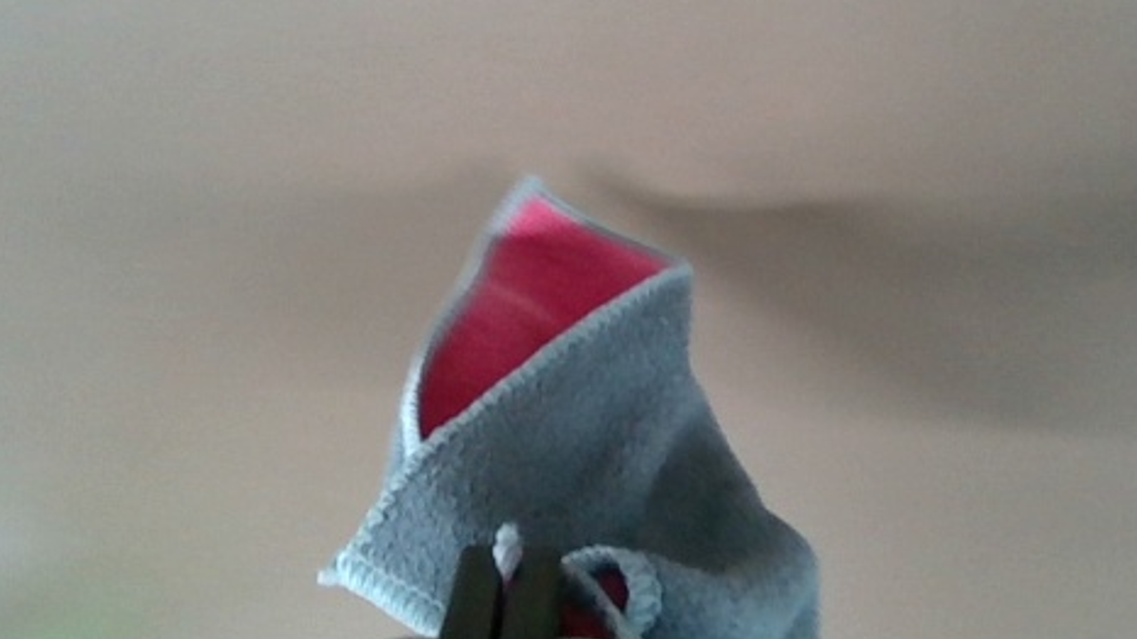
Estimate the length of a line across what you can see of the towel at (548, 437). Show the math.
Real size ≈ 9.1 cm
Endpoints: (407, 376), (810, 550)
Size in pixels = √((810 − 407)² + (550 − 376)²) = 439 px
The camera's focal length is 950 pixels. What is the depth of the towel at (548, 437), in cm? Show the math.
Depth = focal length × real size ÷ size in pixels = 950 × 9.1 ÷ 439 = 19.7 cm
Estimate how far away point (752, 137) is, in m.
0.342
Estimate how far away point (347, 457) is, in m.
0.478
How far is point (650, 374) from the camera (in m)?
0.194
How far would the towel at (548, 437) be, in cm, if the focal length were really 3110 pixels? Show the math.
Depth = focal length × real size ÷ size in pixels = 3110 × 9.1 ÷ 439 = 64.5 cm
